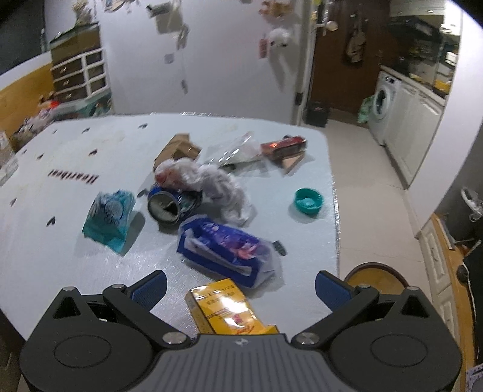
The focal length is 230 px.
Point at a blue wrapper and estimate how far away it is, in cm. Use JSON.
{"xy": [224, 248], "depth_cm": 26.6}
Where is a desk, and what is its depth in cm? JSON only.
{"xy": [60, 256], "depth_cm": 29.0}
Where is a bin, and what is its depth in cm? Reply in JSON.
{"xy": [376, 272], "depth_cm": 58.3}
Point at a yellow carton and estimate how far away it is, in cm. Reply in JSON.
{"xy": [225, 307], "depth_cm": 22.8}
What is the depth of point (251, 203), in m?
0.377
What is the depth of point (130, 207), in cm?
33.2
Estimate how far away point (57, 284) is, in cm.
25.6
